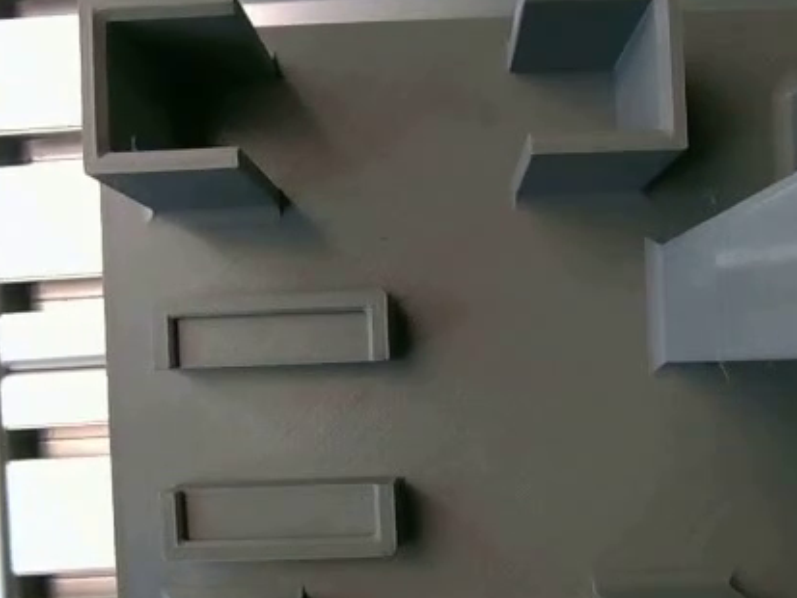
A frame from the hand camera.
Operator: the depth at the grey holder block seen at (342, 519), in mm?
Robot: 188 millimeters
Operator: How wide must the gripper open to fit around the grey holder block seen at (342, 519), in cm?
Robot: 1.9 centimeters
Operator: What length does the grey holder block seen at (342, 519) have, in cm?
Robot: 5.6 centimeters
